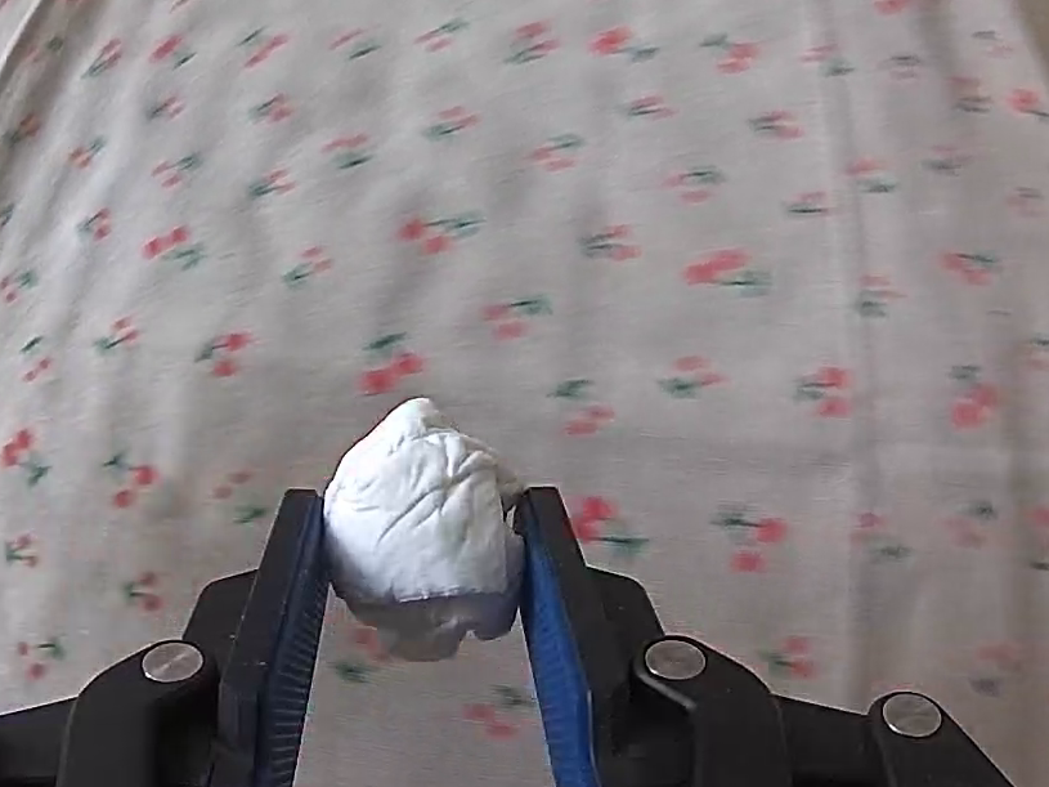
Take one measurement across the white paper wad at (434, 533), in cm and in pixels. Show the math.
Real size: about 3.1 cm
Edges: (353, 615), (502, 465)
Apparent size = sqrt((502 - 353)^2 + (615 - 465)^2) = 211 px
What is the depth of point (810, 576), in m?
0.161
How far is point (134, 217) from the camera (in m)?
0.232
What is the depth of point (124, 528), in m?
0.189
